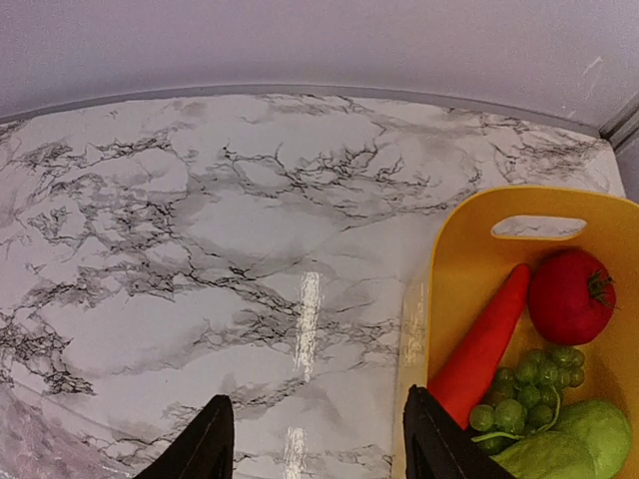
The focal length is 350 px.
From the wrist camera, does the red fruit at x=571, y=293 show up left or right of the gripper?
right
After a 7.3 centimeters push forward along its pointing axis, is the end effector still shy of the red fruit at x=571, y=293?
yep
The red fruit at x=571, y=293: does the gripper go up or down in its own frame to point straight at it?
down
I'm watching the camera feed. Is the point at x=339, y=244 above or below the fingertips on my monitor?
above
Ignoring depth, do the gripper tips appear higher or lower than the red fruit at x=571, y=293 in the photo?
lower
